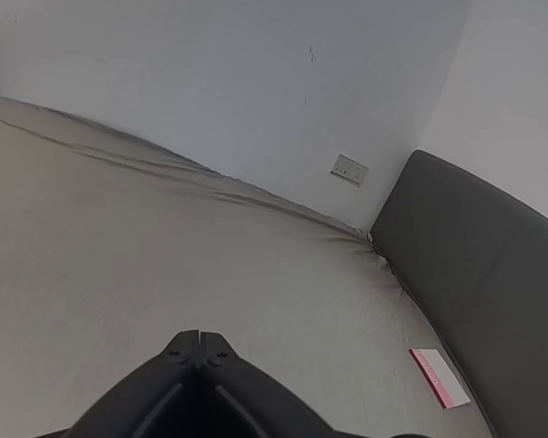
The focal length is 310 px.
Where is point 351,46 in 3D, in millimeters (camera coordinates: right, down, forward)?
(379, -748, 1235)

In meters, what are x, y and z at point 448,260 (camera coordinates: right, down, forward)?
(0.643, 0.152, 1.037)

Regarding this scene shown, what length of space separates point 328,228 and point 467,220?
601 millimetres

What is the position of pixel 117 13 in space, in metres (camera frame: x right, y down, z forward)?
(-0.614, -0.884, 0.999)

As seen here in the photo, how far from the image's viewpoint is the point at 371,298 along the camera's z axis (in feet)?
3.200

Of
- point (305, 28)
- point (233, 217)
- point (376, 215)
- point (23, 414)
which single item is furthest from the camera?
point (376, 215)

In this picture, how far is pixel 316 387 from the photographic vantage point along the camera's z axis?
531 mm

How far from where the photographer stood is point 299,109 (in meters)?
1.320

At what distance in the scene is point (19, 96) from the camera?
41.13 inches

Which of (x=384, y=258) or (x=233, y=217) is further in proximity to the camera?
(x=384, y=258)

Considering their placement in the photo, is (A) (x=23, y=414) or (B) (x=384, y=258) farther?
(B) (x=384, y=258)

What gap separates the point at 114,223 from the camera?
0.658m

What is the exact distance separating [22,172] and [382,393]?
1.034 m

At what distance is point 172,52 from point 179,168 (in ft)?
1.658

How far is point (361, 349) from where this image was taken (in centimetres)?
70.6

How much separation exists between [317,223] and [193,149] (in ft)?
2.108

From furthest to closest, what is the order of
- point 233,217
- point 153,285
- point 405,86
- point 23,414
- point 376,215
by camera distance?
1. point 376,215
2. point 405,86
3. point 233,217
4. point 153,285
5. point 23,414

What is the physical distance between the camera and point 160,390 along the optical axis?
0.236ft

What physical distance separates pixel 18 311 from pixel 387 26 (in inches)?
64.23

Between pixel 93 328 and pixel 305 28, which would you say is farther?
pixel 305 28

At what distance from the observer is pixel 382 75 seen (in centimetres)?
131.0

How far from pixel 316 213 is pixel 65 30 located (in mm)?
1461

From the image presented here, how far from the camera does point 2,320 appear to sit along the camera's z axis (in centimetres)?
30.4
